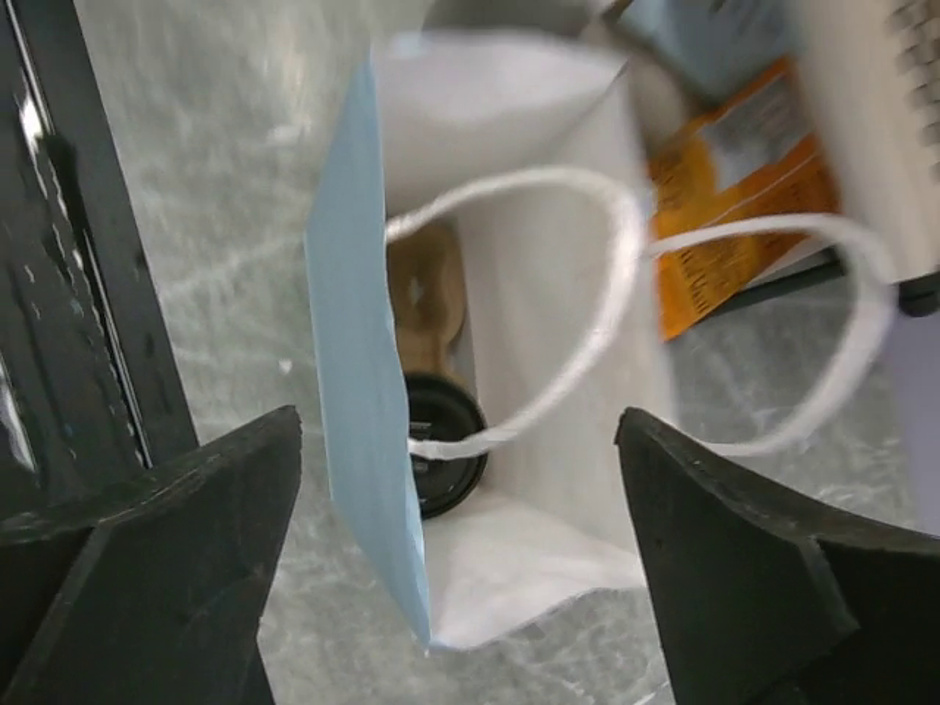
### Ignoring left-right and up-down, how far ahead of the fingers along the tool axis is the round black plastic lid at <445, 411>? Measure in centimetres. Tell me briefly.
11.2cm or so.

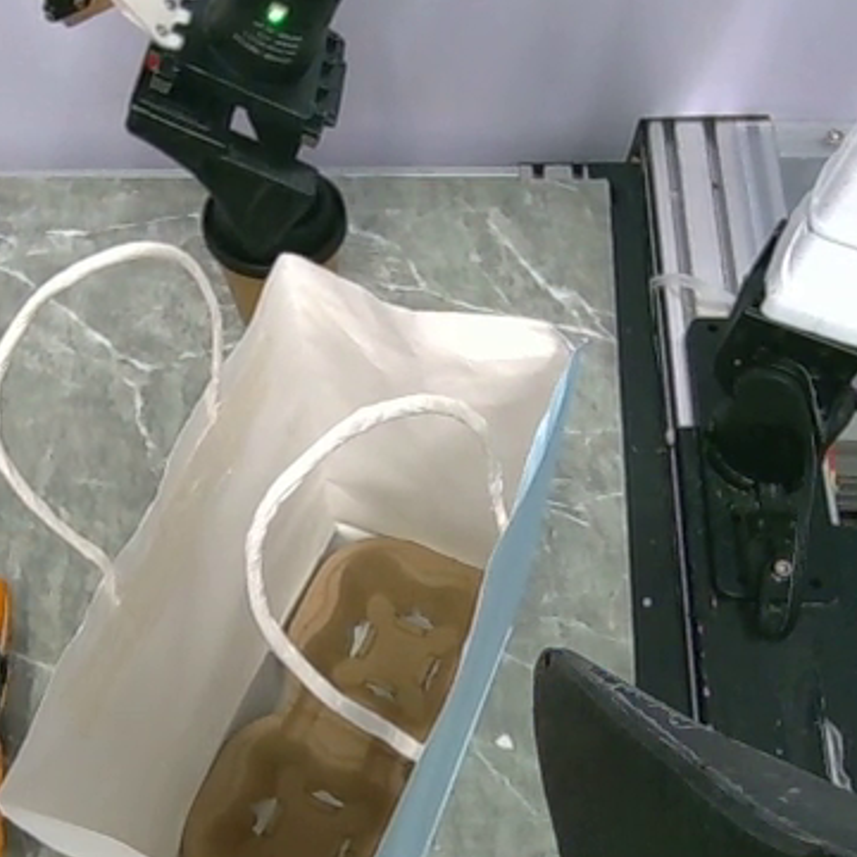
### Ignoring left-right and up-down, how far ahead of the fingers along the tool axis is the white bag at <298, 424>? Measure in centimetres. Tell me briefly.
20.4cm or so.

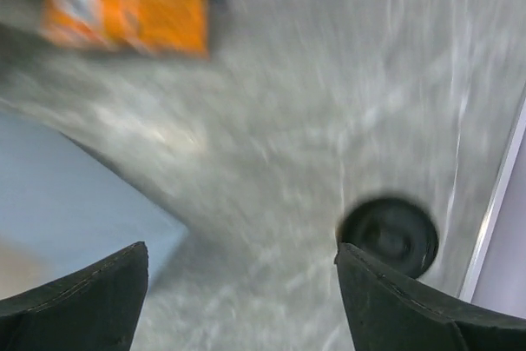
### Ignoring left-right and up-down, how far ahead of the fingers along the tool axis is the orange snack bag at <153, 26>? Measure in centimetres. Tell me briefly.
29.1cm or so.

